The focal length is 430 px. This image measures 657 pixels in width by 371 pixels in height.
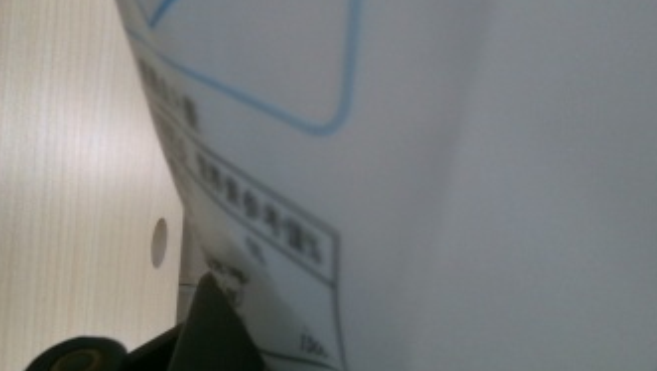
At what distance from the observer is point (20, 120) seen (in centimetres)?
18.7

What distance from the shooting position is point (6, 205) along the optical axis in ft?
0.598

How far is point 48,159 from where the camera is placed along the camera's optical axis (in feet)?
0.695

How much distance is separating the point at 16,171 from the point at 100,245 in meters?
0.107

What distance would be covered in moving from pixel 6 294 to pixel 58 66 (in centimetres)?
11.6

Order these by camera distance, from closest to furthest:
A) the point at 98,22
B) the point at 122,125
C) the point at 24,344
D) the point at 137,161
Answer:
1. the point at 24,344
2. the point at 98,22
3. the point at 122,125
4. the point at 137,161

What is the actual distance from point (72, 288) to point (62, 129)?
3.81 inches

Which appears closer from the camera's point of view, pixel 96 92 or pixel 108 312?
pixel 96 92

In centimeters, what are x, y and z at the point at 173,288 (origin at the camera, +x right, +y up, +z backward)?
(-17.9, -11.9, -48.5)

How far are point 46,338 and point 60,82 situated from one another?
5.52 inches

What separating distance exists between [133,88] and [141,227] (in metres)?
0.121

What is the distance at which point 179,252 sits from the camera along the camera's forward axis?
0.496 meters

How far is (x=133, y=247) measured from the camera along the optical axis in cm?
34.5

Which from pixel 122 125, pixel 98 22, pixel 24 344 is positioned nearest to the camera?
pixel 24 344

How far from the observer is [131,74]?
308 millimetres

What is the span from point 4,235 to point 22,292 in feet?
0.115

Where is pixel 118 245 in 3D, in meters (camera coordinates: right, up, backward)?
(-0.159, -0.045, -0.313)

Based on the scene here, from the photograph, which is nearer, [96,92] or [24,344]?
[24,344]

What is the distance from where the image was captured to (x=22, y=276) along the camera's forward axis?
0.199m

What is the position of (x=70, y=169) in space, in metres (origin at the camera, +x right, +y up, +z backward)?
(-0.148, 0.009, -0.235)

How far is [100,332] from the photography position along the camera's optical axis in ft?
0.972

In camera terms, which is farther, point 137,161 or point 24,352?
point 137,161

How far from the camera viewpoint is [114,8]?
0.270 metres
